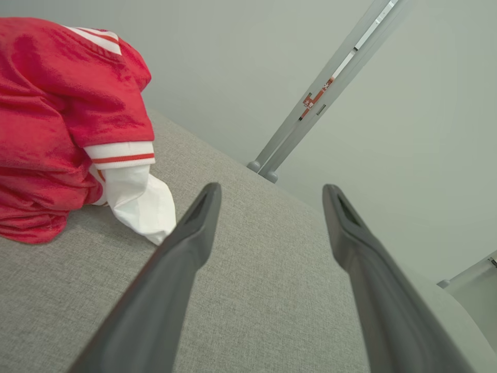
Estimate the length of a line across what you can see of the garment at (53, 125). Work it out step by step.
Real size: about 15.3 cm
Edges: (53, 23), (53, 237)
Size in the image = 237 - 23 = 214 px
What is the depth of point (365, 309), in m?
0.066
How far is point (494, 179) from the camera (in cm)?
81.5
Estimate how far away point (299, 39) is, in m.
0.625
